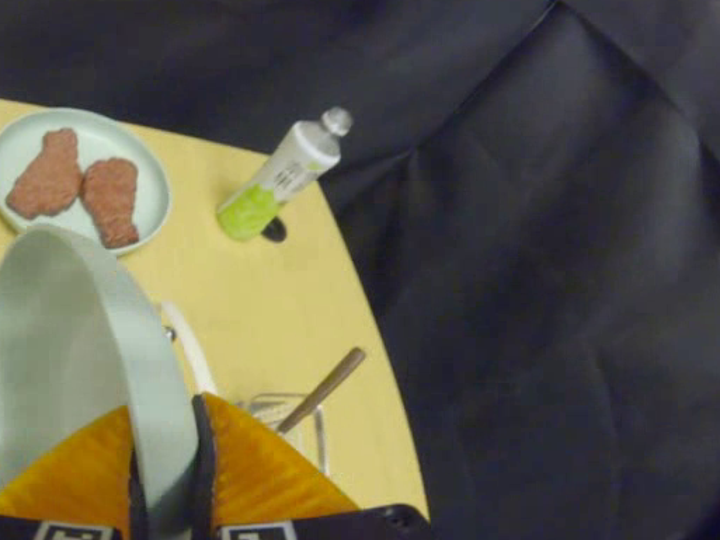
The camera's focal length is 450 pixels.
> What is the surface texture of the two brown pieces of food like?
They have a rough, bumpy texture.
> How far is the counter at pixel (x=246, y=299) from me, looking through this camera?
around 48.4 centimetres
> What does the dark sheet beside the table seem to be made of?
It seems to be made of black fabric.
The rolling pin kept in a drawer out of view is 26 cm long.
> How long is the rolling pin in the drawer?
26 cm
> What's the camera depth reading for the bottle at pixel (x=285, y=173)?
around 44.3 centimetres
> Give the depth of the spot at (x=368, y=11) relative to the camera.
around 60.5 centimetres
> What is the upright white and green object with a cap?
A bottle
